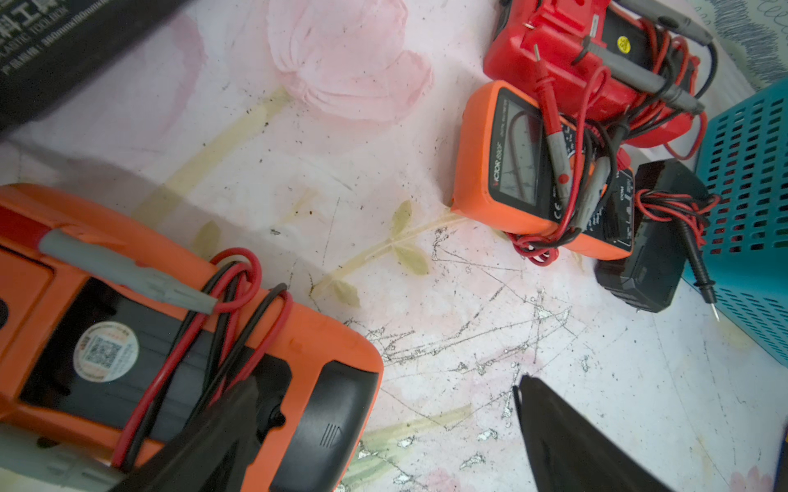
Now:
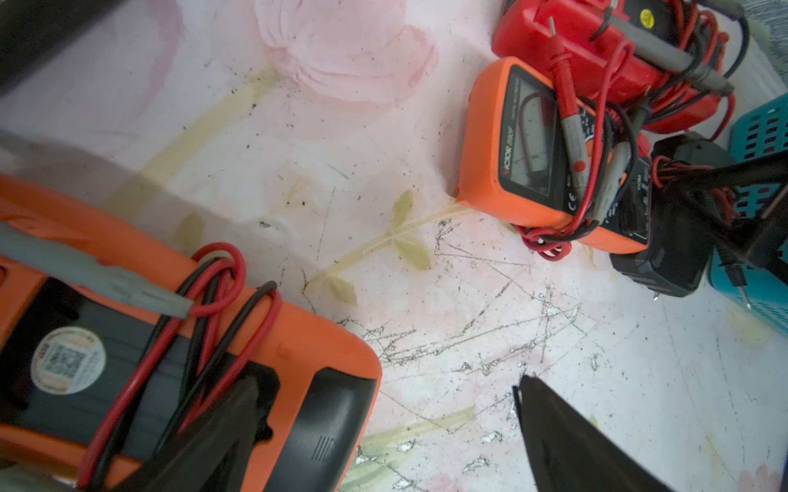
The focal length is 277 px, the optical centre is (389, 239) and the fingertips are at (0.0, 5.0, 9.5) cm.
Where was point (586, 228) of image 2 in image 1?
[570, 234]
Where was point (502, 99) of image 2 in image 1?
[491, 118]
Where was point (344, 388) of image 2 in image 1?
[349, 380]
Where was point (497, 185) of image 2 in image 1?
[487, 196]
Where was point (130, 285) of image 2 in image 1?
[164, 283]
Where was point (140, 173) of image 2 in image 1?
[164, 185]
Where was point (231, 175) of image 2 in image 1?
[245, 187]
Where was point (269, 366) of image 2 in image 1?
[282, 359]
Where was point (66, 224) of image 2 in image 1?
[103, 230]
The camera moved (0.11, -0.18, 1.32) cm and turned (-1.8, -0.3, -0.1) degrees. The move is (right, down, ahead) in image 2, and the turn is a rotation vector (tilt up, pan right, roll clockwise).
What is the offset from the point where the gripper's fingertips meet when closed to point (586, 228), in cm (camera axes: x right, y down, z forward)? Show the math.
Match in image 1: (570, 234)
Lens distortion: small
Without the rotation = (570, 234) rotated by (1.8, 0.3, 0.1) degrees = (572, 226)
Disparity in x = 572 - 586 = -14 px
Pixels from centre = 572 - 389 = 183 px
Depth = (focal length * move right - pixels from centre * move ahead) / disparity = (277 * 0.11 - 183 * 1.32) / (-14) = (30.47 - 241.56) / (-14) = -211.09 / (-14) = 15.1 cm
Right of the camera = (x - centre x) * depth / focal length = (586 - 389) * 15.1 / 277 = 10.7 cm
Down from the camera = (y - centre y) * depth / focal length = (228 - 239) * 15.1 / 277 = -0.6 cm
Offset = (right, down, depth) - fingertips = (10.7, -0.6, 15.1) - (0.0, 5.0, 9.5) = (10.7, -5.6, 5.6) cm
Between the fingers? no
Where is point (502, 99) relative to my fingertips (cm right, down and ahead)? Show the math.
Match in image 1: (491, 118)
Lens distortion: small
Without the rotation = (491, 118) rotated by (1.8, 0.3, 0.1) degrees = (494, 107)
Disparity in x = 494 - 502 = -8 px, too small to triangulate
Depth: about 14.9 cm
Right of the camera: about 6.1 cm
Down from the camera: about -7.1 cm
Offset = (right, down, depth) - fingertips = (6.1, -7.1, 14.9) - (0.0, 5.0, 9.5) = (6.1, -12.1, 5.4) cm
Between the fingers? no
